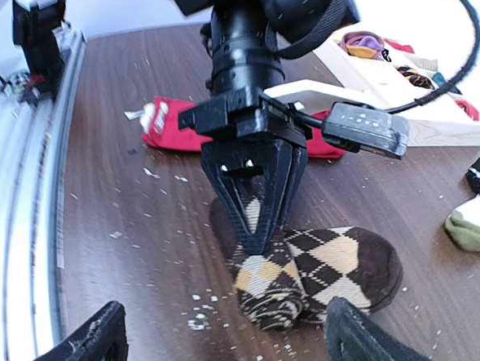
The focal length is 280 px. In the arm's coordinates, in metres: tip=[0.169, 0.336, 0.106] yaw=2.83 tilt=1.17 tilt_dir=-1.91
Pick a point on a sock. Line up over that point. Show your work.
Sock: at (462, 224)
Where the gripper would land: (217, 349)
Error right in the picture ≈ 0.257 m
Error up in the picture ≈ 0.080 m
Picture right, in the arm's axes = (cos(yaw), sin(yaw)) = (cos(2.83), sin(2.83)) = (-0.952, 0.307)
Picture up, in the arm's axes = (-sin(yaw), cos(yaw)) = (-0.307, -0.952)
Move = error right · picture right + error up · picture up = 0.257 · (-0.952, 0.307) + 0.080 · (-0.307, -0.952) = (-0.269, 0.003) m
New position = tip + move = (0.169, 0.336) + (-0.269, 0.003) = (-0.100, 0.339) m
Length of the move = √((-0.269)² + 0.003²) = 0.269 m
Already lined up (within 0.02 m)? 0.269 ≥ 0.02, so no
